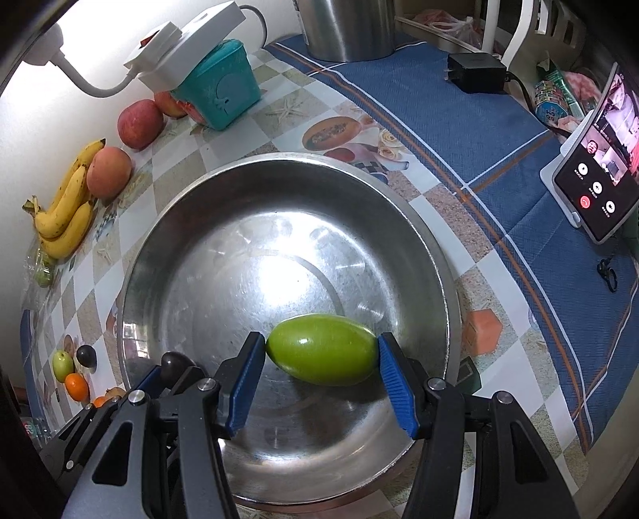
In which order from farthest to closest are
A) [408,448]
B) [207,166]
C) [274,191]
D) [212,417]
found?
[207,166] → [274,191] → [408,448] → [212,417]

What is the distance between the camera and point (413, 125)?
0.178 meters

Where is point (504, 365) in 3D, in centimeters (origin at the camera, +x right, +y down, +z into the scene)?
(12.4, 6.1, 12.0)

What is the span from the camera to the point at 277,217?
175 millimetres

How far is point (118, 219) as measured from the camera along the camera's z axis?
224mm

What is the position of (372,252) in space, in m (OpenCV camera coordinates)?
(0.035, -0.014, 0.153)

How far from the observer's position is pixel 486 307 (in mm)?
133

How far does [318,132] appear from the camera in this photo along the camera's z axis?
193 millimetres

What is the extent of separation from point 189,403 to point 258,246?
12.8cm

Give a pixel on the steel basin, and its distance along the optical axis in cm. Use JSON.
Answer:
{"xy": [167, 223], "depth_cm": 16.5}

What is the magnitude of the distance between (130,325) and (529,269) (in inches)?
12.27

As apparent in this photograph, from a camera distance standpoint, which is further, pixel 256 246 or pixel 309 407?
pixel 256 246

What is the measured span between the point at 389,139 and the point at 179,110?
0.279 metres

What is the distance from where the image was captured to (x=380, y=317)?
0.478ft

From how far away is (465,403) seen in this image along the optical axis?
66mm

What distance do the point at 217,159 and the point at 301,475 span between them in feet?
0.898

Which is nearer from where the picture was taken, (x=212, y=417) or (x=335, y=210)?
(x=212, y=417)

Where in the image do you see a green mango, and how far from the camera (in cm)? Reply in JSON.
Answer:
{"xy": [322, 348], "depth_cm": 10.6}

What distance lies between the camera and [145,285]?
0.165m
